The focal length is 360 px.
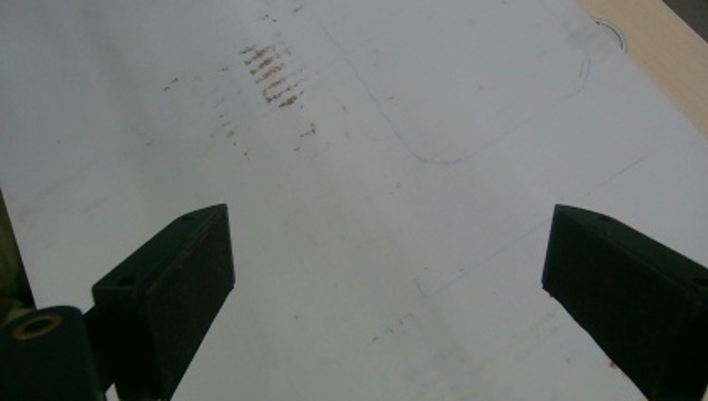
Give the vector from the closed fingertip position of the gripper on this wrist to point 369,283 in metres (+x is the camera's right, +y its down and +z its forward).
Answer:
(0.003, 0.053, 0.149)

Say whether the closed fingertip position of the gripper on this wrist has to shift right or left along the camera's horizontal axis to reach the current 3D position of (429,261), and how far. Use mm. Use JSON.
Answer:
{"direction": "right", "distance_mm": 47}

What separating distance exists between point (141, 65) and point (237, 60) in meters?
0.088

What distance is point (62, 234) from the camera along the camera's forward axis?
11.06 inches

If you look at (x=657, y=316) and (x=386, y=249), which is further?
(x=386, y=249)

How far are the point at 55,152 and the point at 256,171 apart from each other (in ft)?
0.568

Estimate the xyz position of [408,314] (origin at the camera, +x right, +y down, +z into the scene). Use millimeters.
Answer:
(38, 81, 254)

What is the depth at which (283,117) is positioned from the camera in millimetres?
300

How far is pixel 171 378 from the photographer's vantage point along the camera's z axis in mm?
68

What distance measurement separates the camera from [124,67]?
32.1 cm

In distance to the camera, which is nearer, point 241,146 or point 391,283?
point 391,283

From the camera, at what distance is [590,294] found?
3.12 inches

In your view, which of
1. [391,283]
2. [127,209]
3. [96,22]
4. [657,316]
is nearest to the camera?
[657,316]

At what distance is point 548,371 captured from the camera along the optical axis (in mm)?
241

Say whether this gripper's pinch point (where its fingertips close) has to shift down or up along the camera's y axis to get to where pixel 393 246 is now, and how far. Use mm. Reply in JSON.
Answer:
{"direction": "down", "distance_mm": 28}

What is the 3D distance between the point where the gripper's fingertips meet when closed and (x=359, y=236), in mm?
160

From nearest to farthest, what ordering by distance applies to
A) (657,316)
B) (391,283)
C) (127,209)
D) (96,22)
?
(657,316) < (391,283) < (127,209) < (96,22)

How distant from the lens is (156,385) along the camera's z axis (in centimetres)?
6.5

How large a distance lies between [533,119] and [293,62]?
0.206 m

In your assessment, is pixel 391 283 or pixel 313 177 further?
pixel 313 177

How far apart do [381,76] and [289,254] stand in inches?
6.54

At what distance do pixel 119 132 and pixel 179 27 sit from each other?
0.365ft

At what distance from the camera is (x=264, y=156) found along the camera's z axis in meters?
0.291

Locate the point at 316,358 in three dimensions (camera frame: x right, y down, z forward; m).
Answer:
(-0.025, 0.109, 0.249)

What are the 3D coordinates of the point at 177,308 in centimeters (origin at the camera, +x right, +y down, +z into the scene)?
(-3.4, 2.1, 7.0)

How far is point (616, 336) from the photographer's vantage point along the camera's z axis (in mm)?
72

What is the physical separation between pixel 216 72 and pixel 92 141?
118 millimetres
